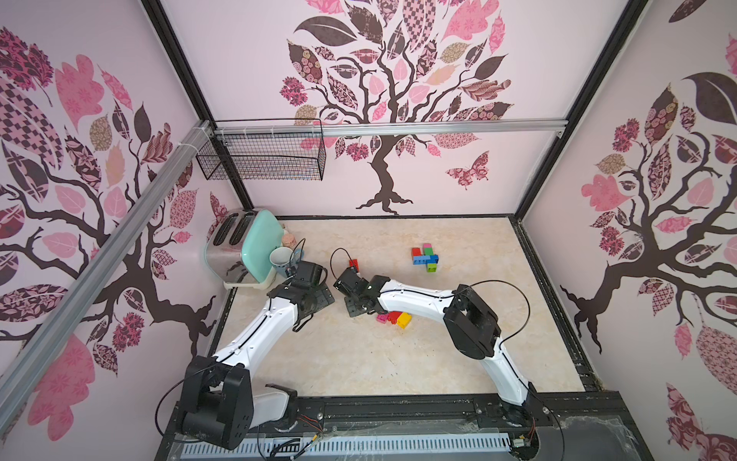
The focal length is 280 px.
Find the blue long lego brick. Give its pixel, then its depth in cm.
(425, 259), 105.7 cm
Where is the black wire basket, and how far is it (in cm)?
(294, 150), 96.0 cm
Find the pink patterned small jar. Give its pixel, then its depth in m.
(288, 240), 1.010 m
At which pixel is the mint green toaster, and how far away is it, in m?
(238, 247), 0.894 m
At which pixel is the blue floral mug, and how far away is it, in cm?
(284, 257), 100.6 cm
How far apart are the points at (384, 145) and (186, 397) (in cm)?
90.8
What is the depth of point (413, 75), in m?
0.837
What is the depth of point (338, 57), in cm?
79.7
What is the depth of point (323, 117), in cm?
93.0
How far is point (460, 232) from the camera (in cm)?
119.4
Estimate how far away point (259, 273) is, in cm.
94.3
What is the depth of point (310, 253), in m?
1.113
